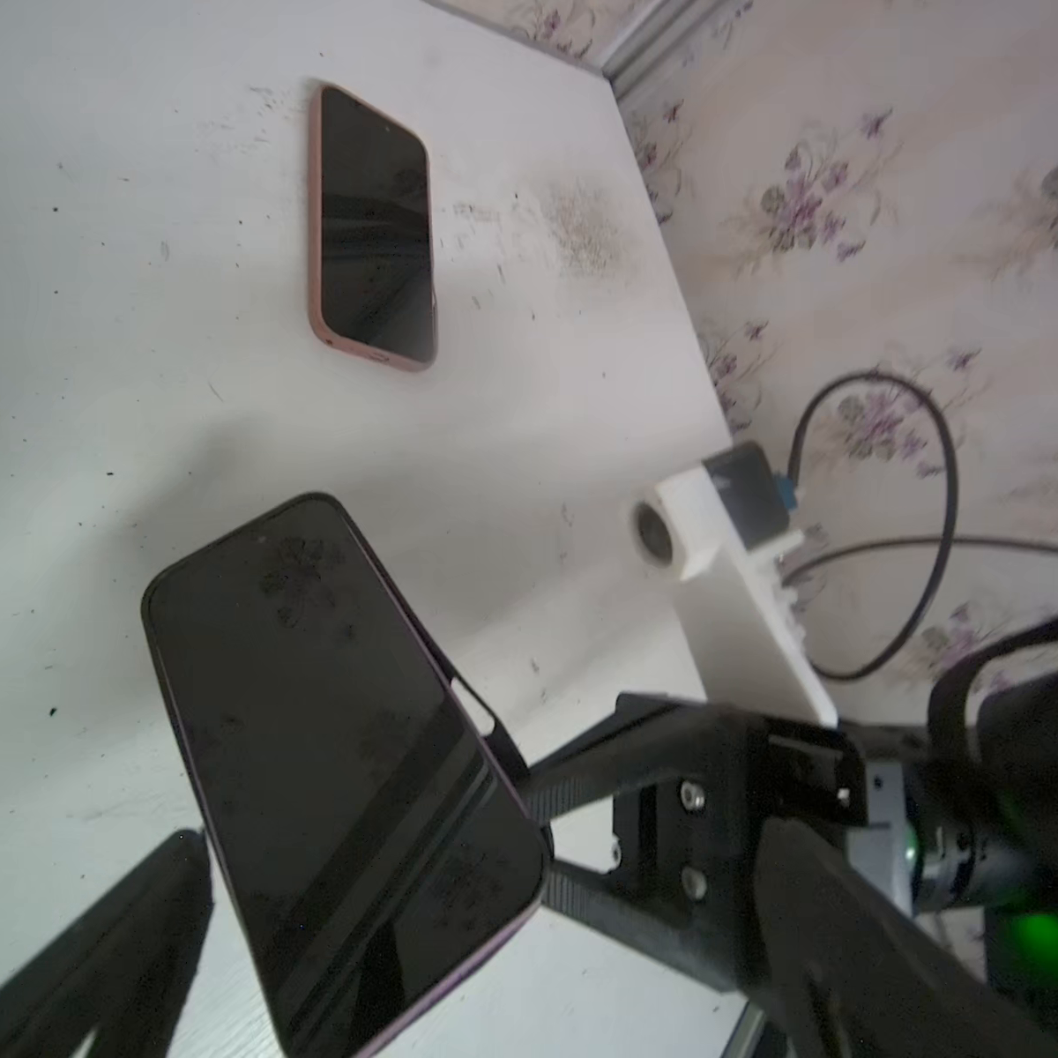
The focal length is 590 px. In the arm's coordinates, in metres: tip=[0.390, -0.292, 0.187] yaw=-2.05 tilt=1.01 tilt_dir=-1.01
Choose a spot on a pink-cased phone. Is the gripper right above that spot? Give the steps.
Pink-cased phone: pixel (374, 230)
Where the gripper would land: (298, 827)
Offset right in the image: about 0.049 m
Offset up in the image: about 0.276 m
Image right, in the arm's axes = (cos(yaw), sin(yaw)) = (cos(-2.05), sin(-2.05)) = (-0.461, -0.887)
Image up, in the arm's axes = (-sin(yaw), cos(yaw)) = (0.887, -0.461)
Move = offset right * image right + offset up * image up = 0.049 * (-0.461, -0.887) + 0.276 * (0.887, -0.461) = (0.222, -0.171) m
New position = tip + move = (0.390, -0.292) + (0.222, -0.171) = (0.612, -0.463) m
Length of the move = sqrt(0.222^2 + (-0.171)^2) = 0.280 m
Lined up (within 0.02 m)? 0.280 >= 0.02, so no
